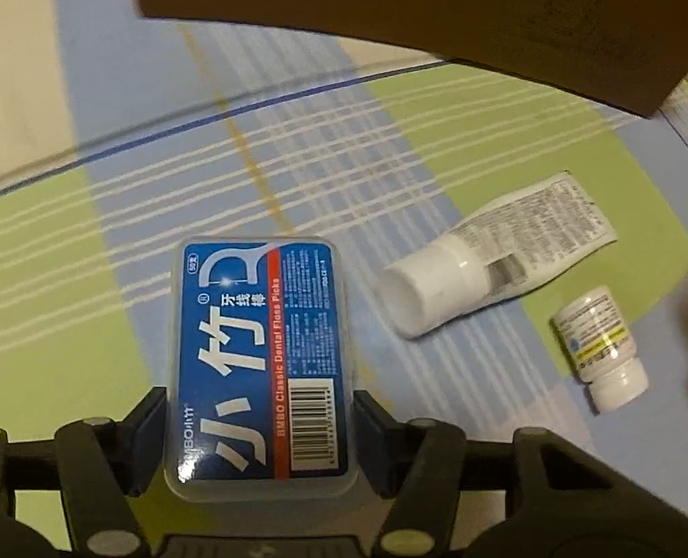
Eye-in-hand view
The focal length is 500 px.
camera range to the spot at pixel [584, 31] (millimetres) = 228
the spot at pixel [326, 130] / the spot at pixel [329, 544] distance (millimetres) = 192
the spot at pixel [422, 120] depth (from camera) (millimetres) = 238
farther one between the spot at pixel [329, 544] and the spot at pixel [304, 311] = spot at pixel [304, 311]
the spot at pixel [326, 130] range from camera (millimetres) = 223
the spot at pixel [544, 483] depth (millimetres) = 76
